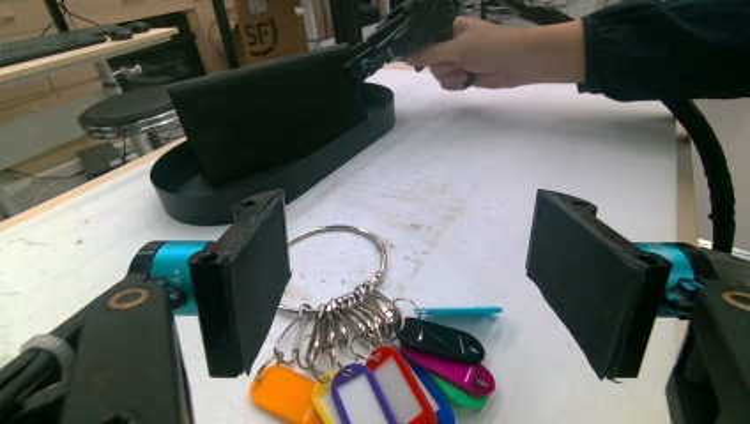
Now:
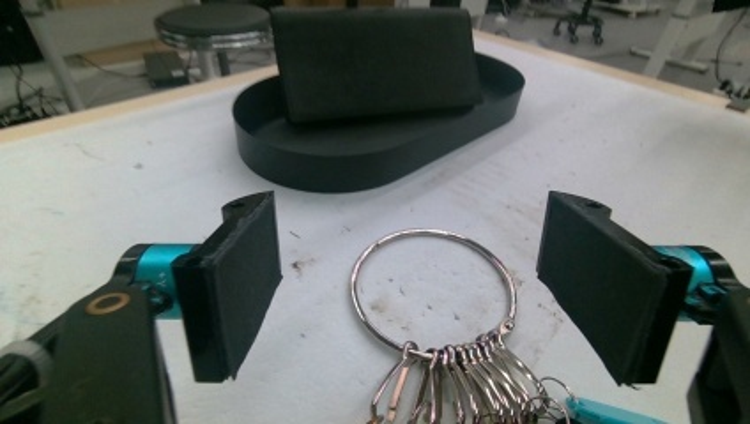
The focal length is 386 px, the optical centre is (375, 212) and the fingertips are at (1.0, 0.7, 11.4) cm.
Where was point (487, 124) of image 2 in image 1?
[370, 137]
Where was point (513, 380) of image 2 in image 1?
[376, 308]
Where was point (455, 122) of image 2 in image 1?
[342, 140]
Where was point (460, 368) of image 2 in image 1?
[339, 311]
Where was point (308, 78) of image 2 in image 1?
[212, 137]
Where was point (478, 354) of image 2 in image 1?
[353, 298]
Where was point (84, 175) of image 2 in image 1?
[31, 261]
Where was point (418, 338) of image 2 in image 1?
[313, 302]
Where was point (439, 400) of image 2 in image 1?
[324, 335]
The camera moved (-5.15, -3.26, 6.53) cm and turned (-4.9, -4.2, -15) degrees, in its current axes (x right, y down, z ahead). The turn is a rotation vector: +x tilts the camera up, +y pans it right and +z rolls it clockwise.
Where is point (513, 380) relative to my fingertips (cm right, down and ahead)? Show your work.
Same point in image 1: (376, 308)
Lens distortion: small
Without the rotation = (376, 308) rotated by (4.9, 4.2, 15) degrees = (384, 275)
Parallax in x = 384 - 513 = -129 px
Pixels from centre = 384 - 375 = 9 px
Depth = (focal length · move right - pixels from centre · move ahead) / parallax = (386 · (-5.15) - 9 · 6.53) / (-129) = (-1987.9 - 58.77) / (-129) = -2046.67 / (-129) = 15.9 cm
Right of the camera = (x - centre x) · depth / focal length = (513 - 375) · 15.9 / 386 = 5.7 cm
Down from the camera = (y - centre y) · depth / focal length = (380 - 212) · 15.9 / 386 = 6.9 cm
Offset = (right, down, depth) - fingertips = (5.7, 6.9, 15.9) - (1.0, 0.7, 11.4) = (4.7, 6.2, 4.5) cm
Would the fingertips close on that exact spot? no
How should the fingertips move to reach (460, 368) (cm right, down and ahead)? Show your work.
Same point in image 1: (339, 311)
Lens distortion: small
Without the rotation = (339, 311) rotated by (4.9, 4.2, 15) degrees = (348, 268)
Parallax in x = 348 - 460 = -112 px
Pixels from centre = 348 - 375 = -27 px
Depth = (focal length · move right - pixels from centre · move ahead) / parallax = (386 · (-5.15) - (-27) · 6.53) / (-112) = (-1987.9 - (-176.31)) / (-112) = -1811.59 / (-112) = 16.2 cm
Right of the camera = (x - centre x) · depth / focal length = (460 - 375) · 16.2 / 386 = 3.6 cm
Down from the camera = (y - centre y) · depth / focal length = (368 - 212) · 16.2 / 386 = 6.5 cm
Offset = (right, down, depth) - fingertips = (3.6, 6.5, 16.2) - (1.0, 0.7, 11.4) = (2.6, 5.8, 4.8) cm
Would the fingertips close on that exact spot? no
